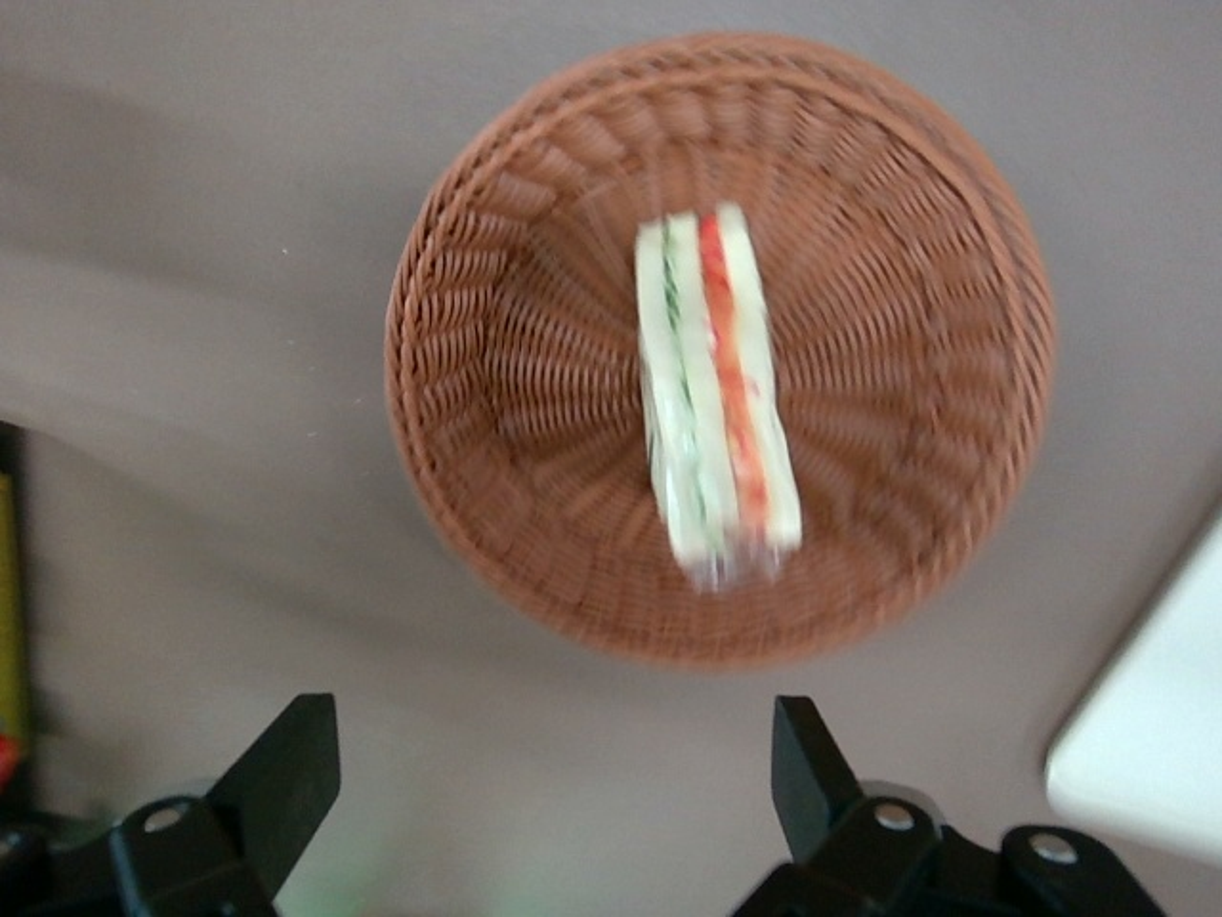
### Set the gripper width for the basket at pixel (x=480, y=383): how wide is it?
Somewhere near 0.286m.

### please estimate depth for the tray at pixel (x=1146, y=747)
Approximately 0.446m.

